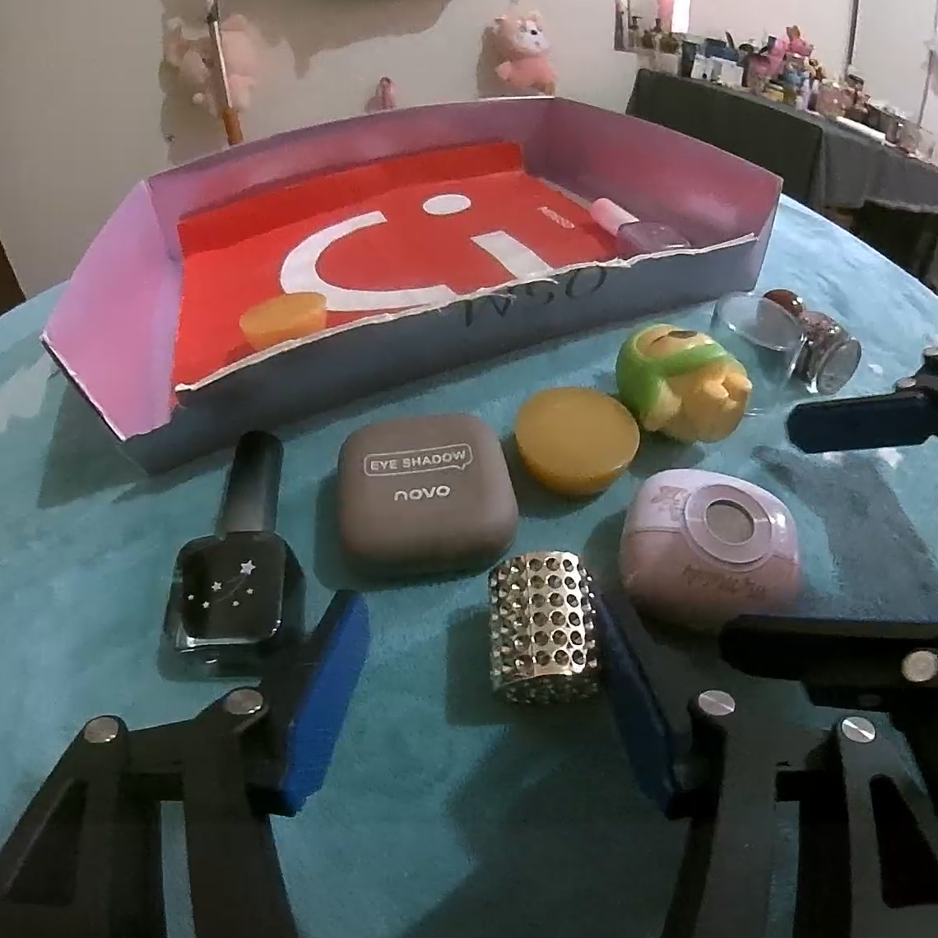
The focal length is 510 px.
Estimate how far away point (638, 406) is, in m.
0.155
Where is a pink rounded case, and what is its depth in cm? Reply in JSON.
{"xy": [711, 551], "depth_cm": 11.0}
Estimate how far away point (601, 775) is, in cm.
10.0
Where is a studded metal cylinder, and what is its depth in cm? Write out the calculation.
Pixel: (542, 618)
Opposite edges: (489, 629), (594, 625)
Size in the image = √((594 − 489)² + (629 − 625)²) = 105 px
Real size ≈ 2.3 cm
Distance from the camera = focal length × real size ÷ size in the image = 510 × 2.3 ÷ 105 = 11.2 cm
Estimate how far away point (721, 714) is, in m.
0.069
